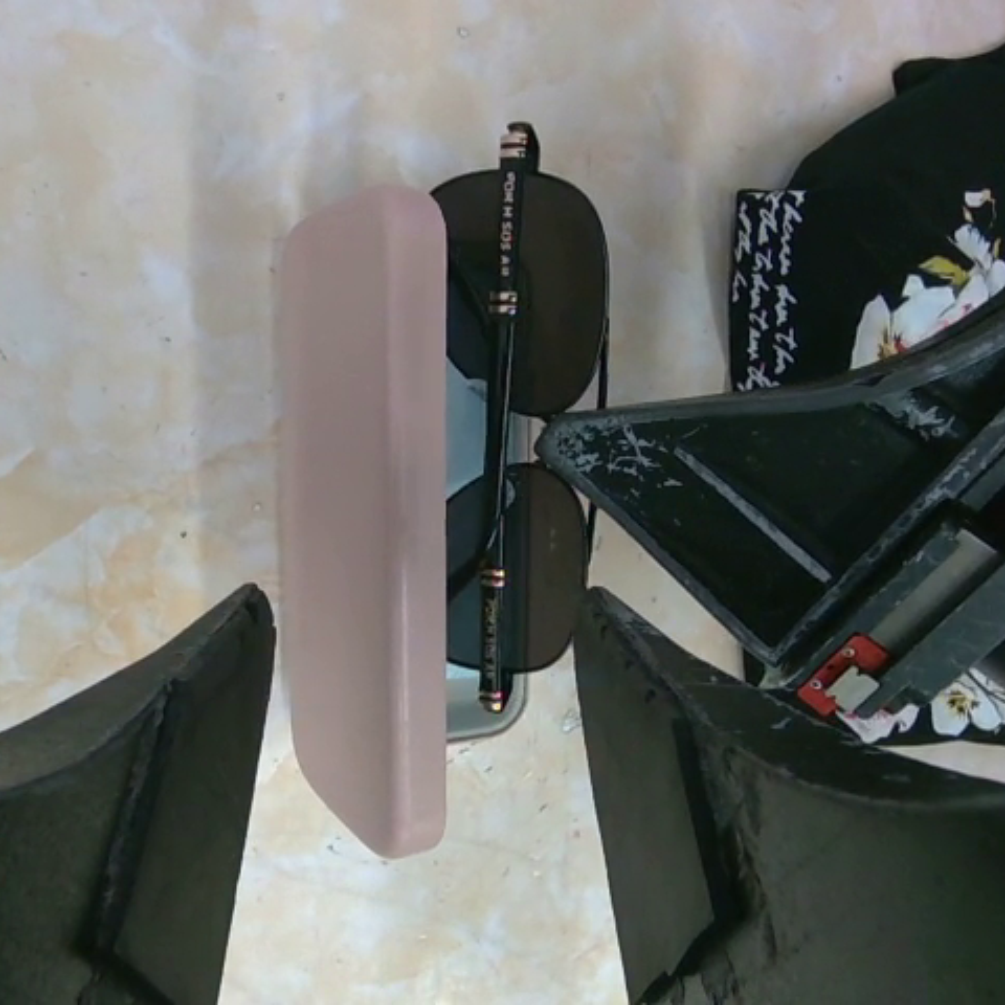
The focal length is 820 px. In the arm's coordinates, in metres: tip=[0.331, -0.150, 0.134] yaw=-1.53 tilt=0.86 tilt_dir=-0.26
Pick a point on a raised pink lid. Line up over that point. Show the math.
Raised pink lid: pixel (363, 503)
Going straight down, the gripper lands at: (372, 579)
Offset right in the picture ≈ 0.000 m
Offset up in the picture ≈ 0.016 m
Picture right, in the arm's axes = (cos(yaw), sin(yaw)) = (cos(-1.53), sin(-1.53)) = (0.041, -0.999)
Picture up, in the arm's axes = (-sin(yaw), cos(yaw)) = (0.999, 0.041)
Move = offset right × picture right + offset up × picture up = 0.000 × (0.041, -0.999) + 0.016 × (0.999, 0.041) = (0.016, 0.001) m
Target = tip + move = (0.331, -0.150) + (0.016, 0.001) = (0.347, -0.149) m
Distance to move = √(0.016² + 0.001²) = 0.016 m
Lined up to begin with (within 0.02 m)? 0.016 < 0.02, so yes
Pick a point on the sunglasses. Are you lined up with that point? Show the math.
Sunglasses: pixel (522, 377)
Going straight down, the gripper lands at: (372, 579)
Offset right in the picture ≈ 0.042 m
Offset up in the picture ≈ 0.046 m
Picture right, in the arm's axes = (cos(yaw), sin(yaw)) = (cos(-1.53), sin(-1.53)) = (0.041, -0.999)
Picture up, in the arm's axes = (-sin(yaw), cos(yaw)) = (0.999, 0.041)
Move = offset right × picture right + offset up × picture up = 0.042 × (0.041, -0.999) + 0.046 × (0.999, 0.041) = (0.048, -0.040) m
Target = tip + move = (0.331, -0.150) + (0.048, -0.040) = (0.379, -0.190) m
Distance to move = √(0.048² + (-0.040)²) = 0.062 m
Lined up (within 0.02 m)? 0.062 ≥ 0.02, so no
